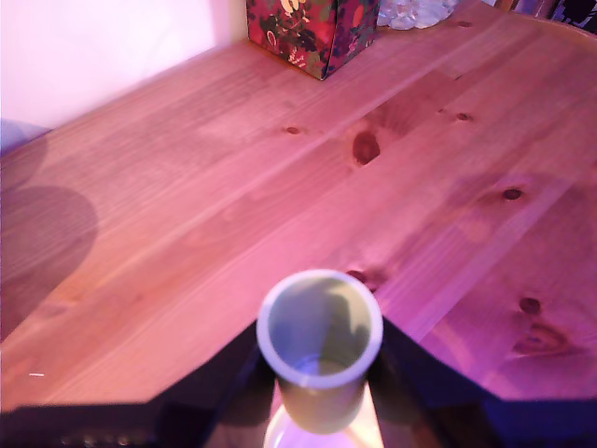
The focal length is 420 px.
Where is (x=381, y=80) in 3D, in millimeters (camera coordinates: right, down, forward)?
(85, -157, 452)

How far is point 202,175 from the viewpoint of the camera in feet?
1.229

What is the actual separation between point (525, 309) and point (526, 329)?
16mm

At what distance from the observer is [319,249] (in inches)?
13.15

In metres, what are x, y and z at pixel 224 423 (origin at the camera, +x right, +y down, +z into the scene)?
(-0.014, 0.035, 0.076)

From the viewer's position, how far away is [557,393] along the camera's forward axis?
27.6 cm

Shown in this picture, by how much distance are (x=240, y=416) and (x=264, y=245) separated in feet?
0.825

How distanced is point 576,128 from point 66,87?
0.493m

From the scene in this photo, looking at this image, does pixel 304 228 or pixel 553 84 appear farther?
pixel 553 84

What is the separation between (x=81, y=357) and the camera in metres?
0.285

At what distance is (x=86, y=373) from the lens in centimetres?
27.9

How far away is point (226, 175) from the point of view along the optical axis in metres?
0.375

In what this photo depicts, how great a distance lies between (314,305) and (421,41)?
18.43 inches

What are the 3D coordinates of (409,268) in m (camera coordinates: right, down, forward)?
(0.084, 0.031, 0.325)

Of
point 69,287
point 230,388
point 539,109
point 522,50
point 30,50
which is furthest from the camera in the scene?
point 522,50

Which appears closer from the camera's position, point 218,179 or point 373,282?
point 373,282

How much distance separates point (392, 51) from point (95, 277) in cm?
38.7

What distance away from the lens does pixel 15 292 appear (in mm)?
310

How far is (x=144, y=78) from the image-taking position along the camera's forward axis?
17.66 inches

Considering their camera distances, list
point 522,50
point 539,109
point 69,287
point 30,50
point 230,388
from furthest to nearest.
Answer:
point 522,50
point 539,109
point 30,50
point 69,287
point 230,388

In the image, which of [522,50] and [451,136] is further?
[522,50]

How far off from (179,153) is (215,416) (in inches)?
13.68

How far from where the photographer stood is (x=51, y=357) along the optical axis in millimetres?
284
